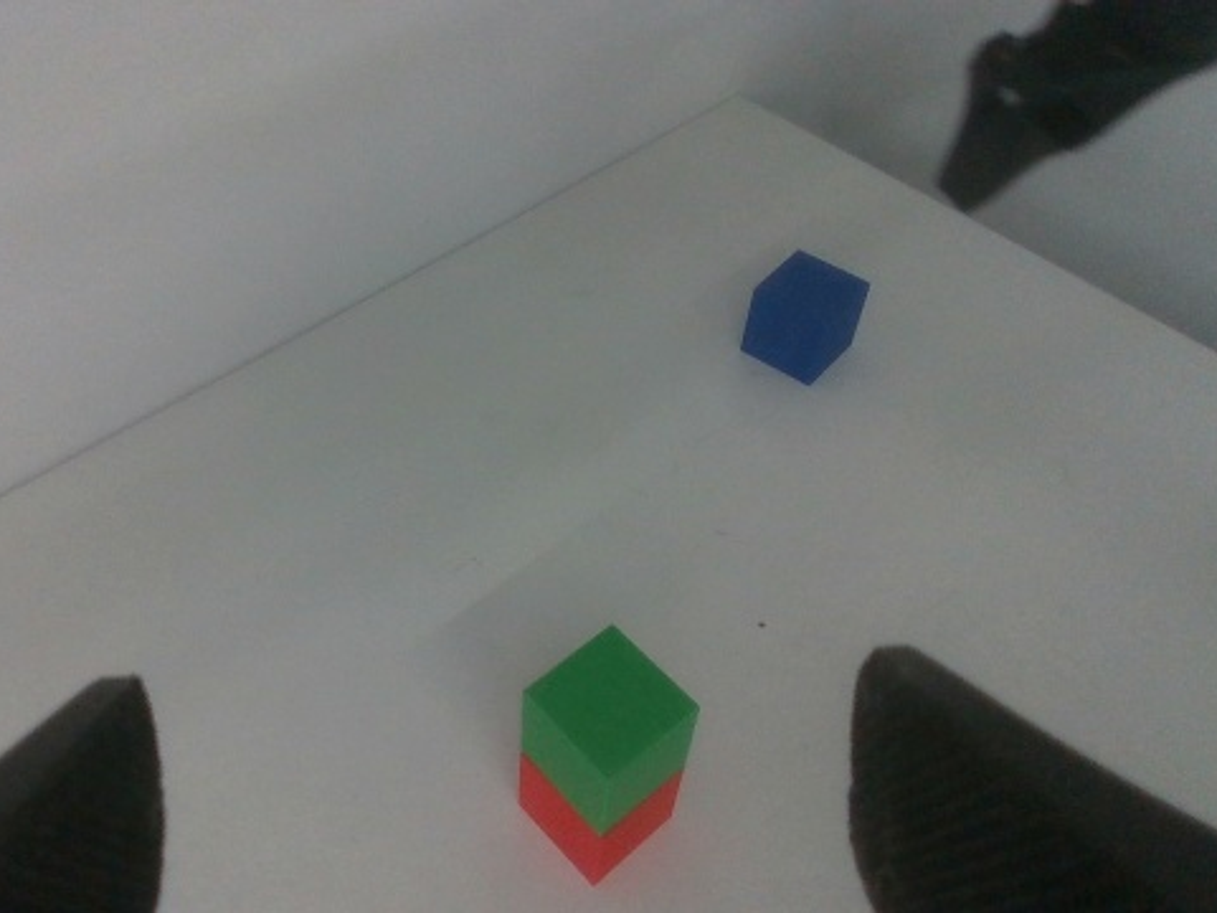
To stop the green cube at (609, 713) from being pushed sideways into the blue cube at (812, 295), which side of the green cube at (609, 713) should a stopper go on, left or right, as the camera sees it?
right

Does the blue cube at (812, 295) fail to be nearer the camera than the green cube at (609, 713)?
yes

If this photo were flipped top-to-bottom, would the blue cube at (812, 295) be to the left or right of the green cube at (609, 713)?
right

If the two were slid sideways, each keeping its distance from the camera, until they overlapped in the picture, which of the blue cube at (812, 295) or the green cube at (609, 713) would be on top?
the green cube

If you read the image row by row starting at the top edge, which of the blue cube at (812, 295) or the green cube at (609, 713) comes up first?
the blue cube

